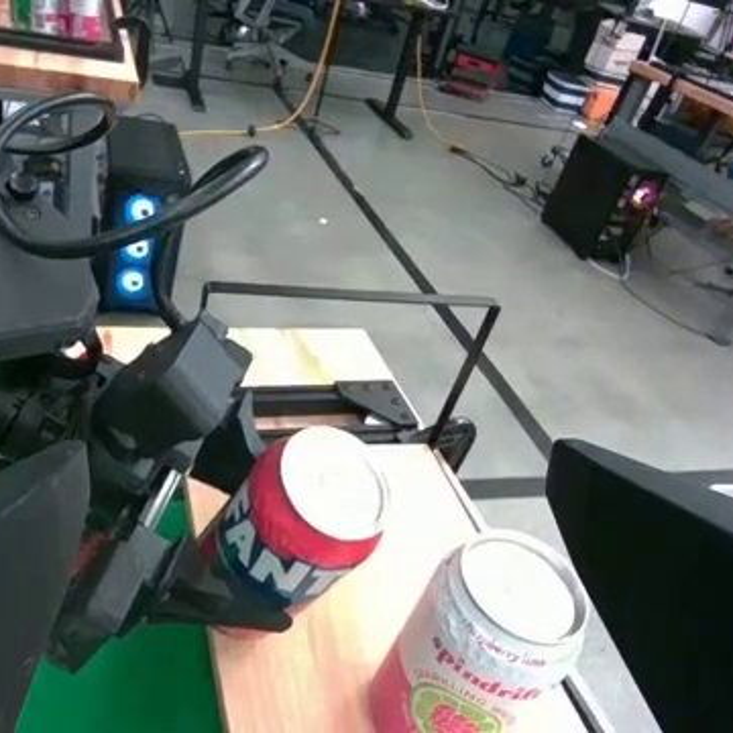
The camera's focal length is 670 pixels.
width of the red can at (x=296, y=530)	6 cm.
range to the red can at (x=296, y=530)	27 cm.
